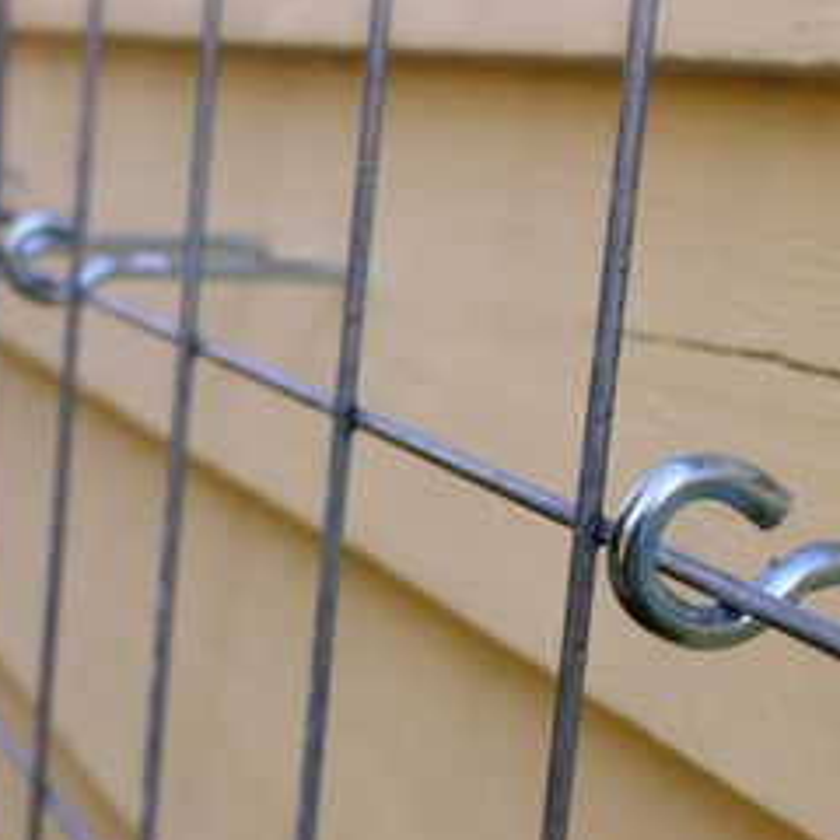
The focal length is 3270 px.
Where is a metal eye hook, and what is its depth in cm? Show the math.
Pixel: (652, 523)
Edge pixels: (656, 631), (719, 456)
Span in the image = sqrt((719 - 656)^2 + (631 - 456)^2) = 186 px
Real span ≈ 3.7 cm
Distance = focal length * real span / span in the image = 3270 * 3.7 / 186 = 65.0 cm
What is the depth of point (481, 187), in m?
0.952
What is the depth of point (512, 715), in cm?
94.6
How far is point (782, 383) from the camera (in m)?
0.800
